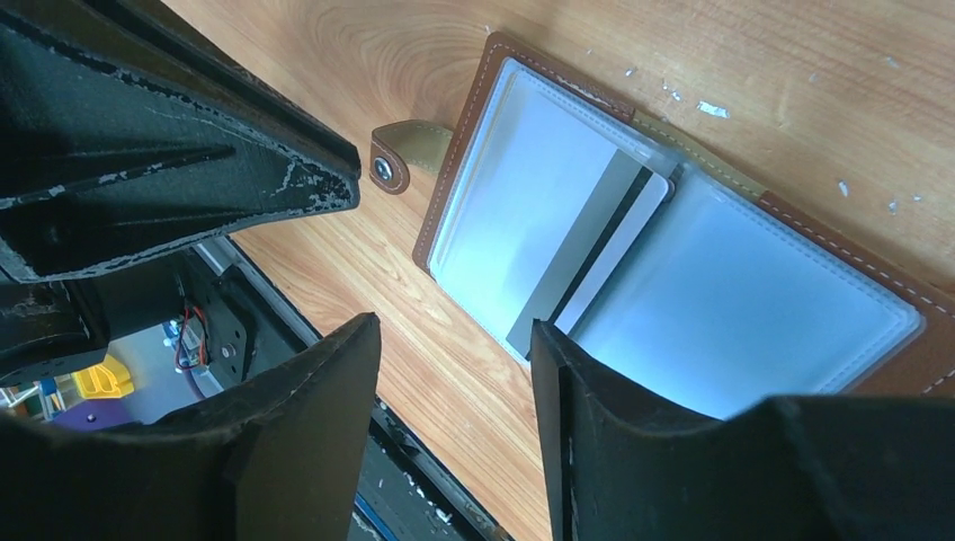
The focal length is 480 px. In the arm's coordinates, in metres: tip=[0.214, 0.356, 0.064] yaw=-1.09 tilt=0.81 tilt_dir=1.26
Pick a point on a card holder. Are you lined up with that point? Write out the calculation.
Card holder: at (598, 231)
Spot straight below the gripper: (520, 289)
Error right in the image ≈ 0.029 m
Error up in the image ≈ 0.025 m
Image right, in the arm's axes = (cos(yaw), sin(yaw)) = (cos(-1.09), sin(-1.09)) = (0.462, -0.887)
Image up, in the arm's axes = (-sin(yaw), cos(yaw)) = (0.887, 0.462)
Move = error right * image right + error up * image up = 0.029 * (0.462, -0.887) + 0.025 * (0.887, 0.462) = (0.036, -0.014) m
Goal = tip + move = (0.214, 0.356) + (0.036, -0.014) = (0.250, 0.342) m
Length of the move = sqrt(0.036^2 + (-0.014)^2) = 0.039 m
Lined up (within 0.02 m)? 0.039 >= 0.02, so no
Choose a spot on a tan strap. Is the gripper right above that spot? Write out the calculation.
Tan strap: at (409, 141)
Spot straight below the gripper: (520, 289)
Error right in the image ≈ -0.052 m
Error up in the image ≈ 0.051 m
Image right, in the arm's axes = (cos(yaw), sin(yaw)) = (cos(-1.09), sin(-1.09)) = (0.462, -0.887)
Image up, in the arm's axes = (-sin(yaw), cos(yaw)) = (0.887, 0.462)
Move = error right * image right + error up * image up = -0.052 * (0.462, -0.887) + 0.051 * (0.887, 0.462) = (0.021, 0.070) m
Goal = tip + move = (0.214, 0.356) + (0.021, 0.070) = (0.235, 0.426) m
Length of the move = sqrt(0.021^2 + 0.070^2) = 0.073 m
Lined up (within 0.02 m)? 0.073 >= 0.02, so no
